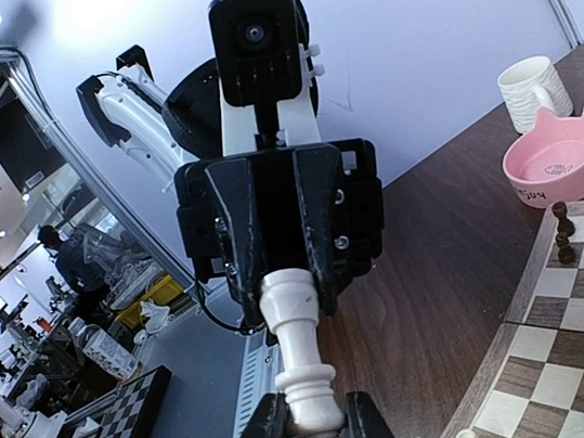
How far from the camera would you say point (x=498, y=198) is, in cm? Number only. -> 40.8
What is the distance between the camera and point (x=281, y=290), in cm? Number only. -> 9.8
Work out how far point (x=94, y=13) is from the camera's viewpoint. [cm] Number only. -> 56.8
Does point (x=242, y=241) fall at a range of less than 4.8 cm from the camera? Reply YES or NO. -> NO
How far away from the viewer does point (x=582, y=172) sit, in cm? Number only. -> 28.7
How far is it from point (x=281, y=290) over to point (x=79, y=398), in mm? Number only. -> 3424
